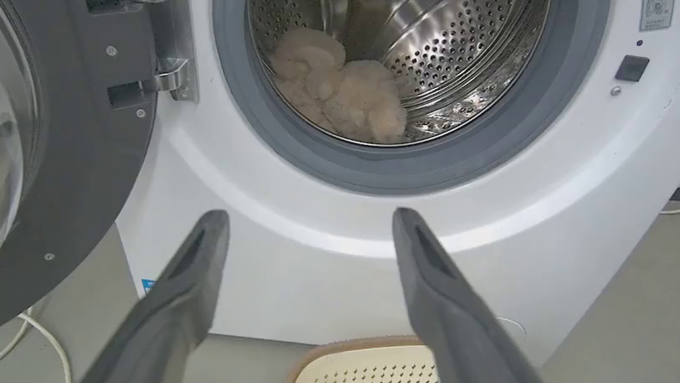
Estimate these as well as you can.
<question>What's the z-distance of point <227, 66> from the camera? Reply in plain English.</question>
<answer>38.3cm or so.</answer>
<question>Who's closer to the camera, point <202, 33> or point <138, 8>? Reply in plain English.</question>
<answer>That would be point <138, 8>.</answer>
<question>How far is point <105, 136> from me, looking through this camera? Reply in plain English.</question>
<answer>It's about 33.1cm away.</answer>
<question>Which has the lower depth value, point <549, 267> or point <558, 12>? Reply in plain English.</question>
<answer>That would be point <558, 12>.</answer>
<question>Report the depth value at point <678, 302>. Reply in plain English.</question>
<answer>The depth is 80.7cm.</answer>
